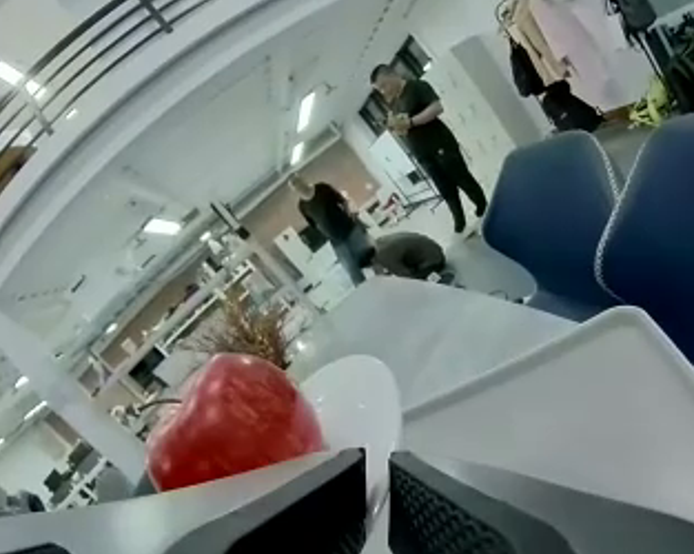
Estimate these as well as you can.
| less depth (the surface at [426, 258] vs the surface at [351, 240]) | The surface at [426, 258]. |
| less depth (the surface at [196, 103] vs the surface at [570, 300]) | The surface at [570, 300]. |
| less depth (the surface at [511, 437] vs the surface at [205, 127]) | The surface at [511, 437]. |
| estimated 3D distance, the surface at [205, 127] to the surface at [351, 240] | 2.04 m. |
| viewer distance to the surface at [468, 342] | 0.41 m. |
